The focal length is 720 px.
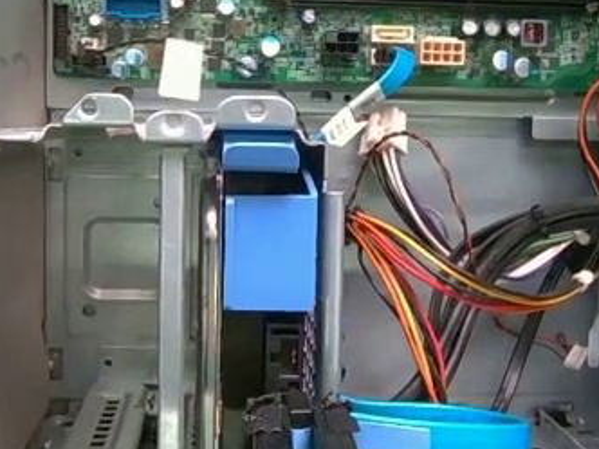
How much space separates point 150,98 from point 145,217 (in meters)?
0.054

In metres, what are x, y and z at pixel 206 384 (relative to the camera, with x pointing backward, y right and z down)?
(-0.170, -0.022, 0.037)

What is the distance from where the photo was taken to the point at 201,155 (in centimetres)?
16.3

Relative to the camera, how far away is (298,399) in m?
0.170

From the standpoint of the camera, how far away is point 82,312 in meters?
0.317

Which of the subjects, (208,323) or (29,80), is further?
(29,80)

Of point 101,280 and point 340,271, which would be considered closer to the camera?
point 340,271

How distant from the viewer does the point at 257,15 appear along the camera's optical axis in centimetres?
29.2

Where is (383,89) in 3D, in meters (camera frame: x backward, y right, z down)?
(-0.254, 0.030, -0.049)

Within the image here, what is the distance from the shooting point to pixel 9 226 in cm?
24.6

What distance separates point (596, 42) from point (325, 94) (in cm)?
12.0

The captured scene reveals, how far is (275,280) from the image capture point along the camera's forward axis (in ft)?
0.536

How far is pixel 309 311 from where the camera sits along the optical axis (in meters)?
0.170

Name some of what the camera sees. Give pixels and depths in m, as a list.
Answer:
- disk (267, 258): 0.163 m

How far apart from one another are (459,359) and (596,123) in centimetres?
12.0

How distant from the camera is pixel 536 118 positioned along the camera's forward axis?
0.319 metres

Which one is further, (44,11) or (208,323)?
(44,11)

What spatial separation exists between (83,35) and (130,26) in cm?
2.0
